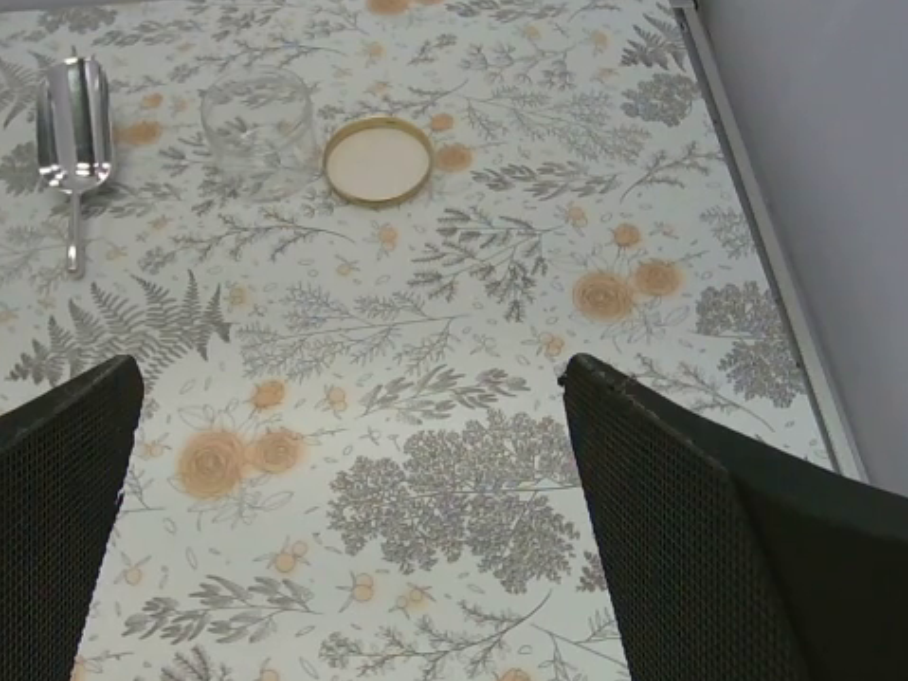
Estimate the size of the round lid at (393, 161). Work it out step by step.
Real size ≈ 8.6 cm
Edge pixels: (323, 161), (433, 161)
Size in pixels = 433 - 323 = 110 px
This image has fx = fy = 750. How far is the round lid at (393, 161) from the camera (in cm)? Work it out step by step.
Distance from the camera = focal length * real size / size in pixels = 750 * 8.6 / 110 = 58.6 cm
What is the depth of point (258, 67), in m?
0.658
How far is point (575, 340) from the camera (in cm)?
48.7
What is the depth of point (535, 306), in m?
0.504
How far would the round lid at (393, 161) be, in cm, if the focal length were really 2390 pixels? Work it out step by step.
Distance from the camera = focal length * real size / size in pixels = 2390 * 8.6 / 110 = 186.9 cm
